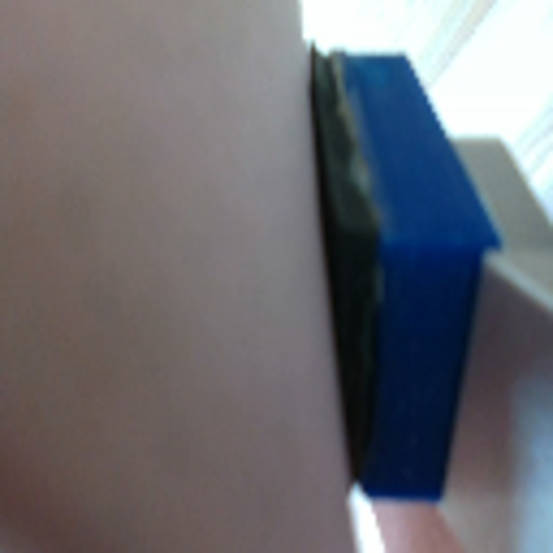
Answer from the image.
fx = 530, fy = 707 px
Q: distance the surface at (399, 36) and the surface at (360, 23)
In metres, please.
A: That's roughly 0.030 metres.
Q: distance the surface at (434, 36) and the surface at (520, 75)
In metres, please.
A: That's roughly 0.073 metres.
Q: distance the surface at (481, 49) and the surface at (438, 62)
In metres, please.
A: That's roughly 0.032 metres.
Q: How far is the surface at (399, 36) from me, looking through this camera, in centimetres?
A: Roughly 39.0 centimetres.
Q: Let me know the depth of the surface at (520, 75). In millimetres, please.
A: It's about 406 millimetres away.
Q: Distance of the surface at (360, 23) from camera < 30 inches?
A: Yes
